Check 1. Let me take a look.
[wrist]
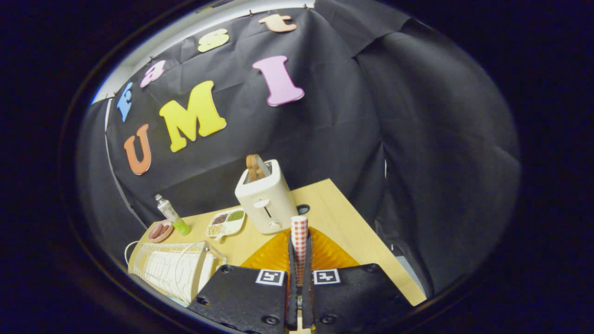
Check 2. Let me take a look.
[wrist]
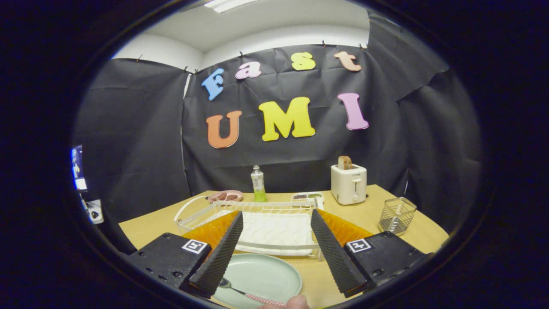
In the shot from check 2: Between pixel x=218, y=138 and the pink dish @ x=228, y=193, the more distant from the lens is pixel x=218, y=138.
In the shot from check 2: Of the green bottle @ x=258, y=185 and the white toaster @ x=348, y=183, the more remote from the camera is the green bottle.
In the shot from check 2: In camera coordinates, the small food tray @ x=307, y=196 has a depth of 26.1 inches.
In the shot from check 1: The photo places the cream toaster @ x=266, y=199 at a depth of 12.6 inches.
